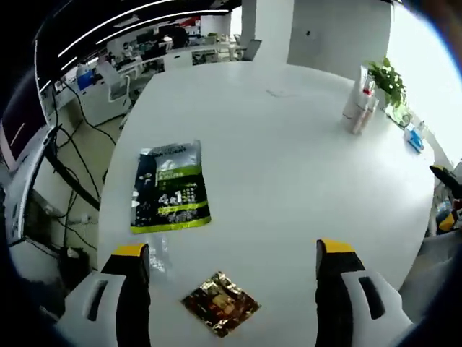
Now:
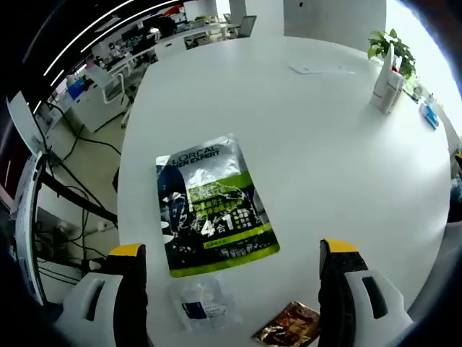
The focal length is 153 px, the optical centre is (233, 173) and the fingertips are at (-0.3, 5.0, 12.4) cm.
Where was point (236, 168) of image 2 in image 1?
[194, 161]
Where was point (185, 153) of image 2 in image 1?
[162, 148]
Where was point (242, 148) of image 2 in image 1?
[202, 149]
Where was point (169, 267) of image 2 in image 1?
[130, 225]
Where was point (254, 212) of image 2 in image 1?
[198, 192]
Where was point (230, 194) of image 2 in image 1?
[185, 178]
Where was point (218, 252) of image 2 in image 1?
[166, 217]
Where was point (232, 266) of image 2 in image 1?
[174, 229]
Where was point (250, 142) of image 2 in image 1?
[213, 146]
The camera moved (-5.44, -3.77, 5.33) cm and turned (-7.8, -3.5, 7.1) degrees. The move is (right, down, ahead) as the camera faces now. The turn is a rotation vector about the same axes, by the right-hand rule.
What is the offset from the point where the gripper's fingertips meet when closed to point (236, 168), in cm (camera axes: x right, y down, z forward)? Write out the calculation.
Same point in image 1: (194, 161)
Lens distortion: small
With the camera's turn undone = (194, 161) rotated by (7.8, 3.5, -7.1) degrees = (201, 144)
Disparity in x = 201 − 236 = -35 px
Pixels from centre = 201 − 233 = -32 px
Depth = (focal length × move right − pixels from centre × move ahead) ÷ disparity = (153 × (-5.44) − (-32) × 5.33) ÷ (-35) = (-832.32 − (-170.56)) ÷ (-35) = -661.76 ÷ (-35) = 18.9 cm
Right of the camera = (x − centre x) × depth ÷ focal length = (236 − 233) × 18.9 ÷ 153 = 0.4 cm
Down from the camera = (y − centre y) × depth ÷ focal length = (168 − 173) × 18.9 ÷ 153 = -0.6 cm
From the fingertips = (right, down, depth) − fingertips = (0.4, -0.6, 18.9) − (-0.3, 5.0, 12.4) = (0.7, -5.6, 6.5) cm
Would closing now pinch that exact spot? no
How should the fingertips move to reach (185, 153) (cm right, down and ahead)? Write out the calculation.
Same point in image 1: (162, 148)
Lens distortion: too large to triangulate
Depth ≈ 20.5 cm
Right of the camera ≈ -6.8 cm
Down from the camera ≈ -2.8 cm
From the fingertips = (right, down, depth) − fingertips = (-6.8, -2.8, 20.5) − (-0.3, 5.0, 12.4) = (-6.5, -7.8, 8.1) cm
Would closing now pinch that exact spot? no
